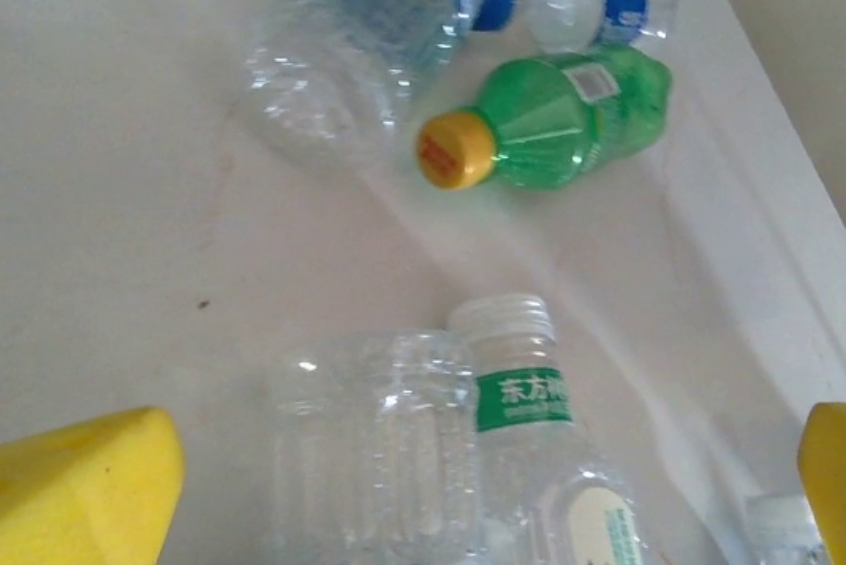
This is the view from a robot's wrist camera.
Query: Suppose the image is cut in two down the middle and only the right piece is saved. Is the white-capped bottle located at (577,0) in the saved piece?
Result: Yes
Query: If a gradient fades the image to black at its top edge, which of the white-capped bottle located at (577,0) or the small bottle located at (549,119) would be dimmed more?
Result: The white-capped bottle
